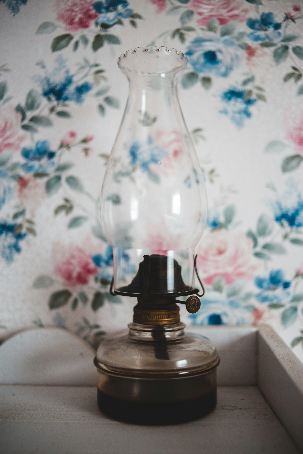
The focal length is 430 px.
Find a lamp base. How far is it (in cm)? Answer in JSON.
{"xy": [157, 409], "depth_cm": 39.8}
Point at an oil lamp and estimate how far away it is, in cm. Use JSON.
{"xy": [154, 253], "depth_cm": 46.1}
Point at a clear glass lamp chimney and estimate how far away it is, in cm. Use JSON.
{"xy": [153, 180], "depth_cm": 49.8}
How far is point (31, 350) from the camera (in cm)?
52.6
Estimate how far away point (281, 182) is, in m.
0.543
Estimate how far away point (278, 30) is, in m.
0.552
